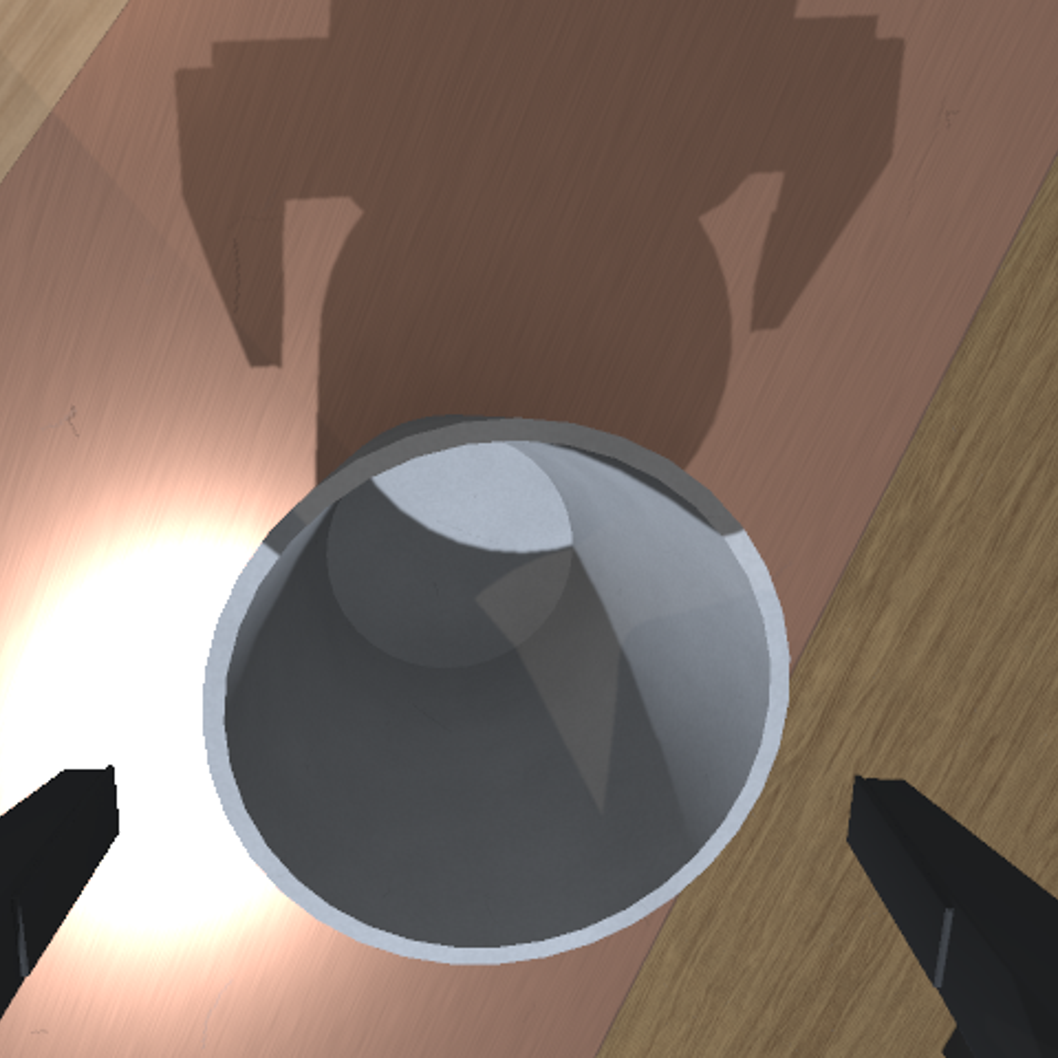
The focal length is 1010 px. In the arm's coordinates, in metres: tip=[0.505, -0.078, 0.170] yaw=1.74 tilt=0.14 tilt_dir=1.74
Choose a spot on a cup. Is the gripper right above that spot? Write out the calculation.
Cup: at (494, 688)
Going straight down, the gripper lands at: (426, 572)
Error right in the picture ≈ 0.014 m
Error up in the picture ≈ -0.024 m
Picture right, in the arm's axes = (cos(yaw), sin(yaw)) = (cos(1.74), sin(1.74)) = (-0.168, 0.986)
Picture up, in the arm's axes = (-sin(yaw), cos(yaw)) = (-0.986, -0.168)
Move = error right × picture right + error up × picture up = 0.014 × (-0.168, 0.986) + (-0.024) × (-0.986, -0.168) = (0.021, 0.018) m
New position = tip + move = (0.505, -0.078) + (0.021, 0.018) = (0.526, -0.060) m
Length of the move = √(0.021² + 0.018²) = 0.028 m
Lined up (within 0.02 m)? 0.028 ≥ 0.02, so no
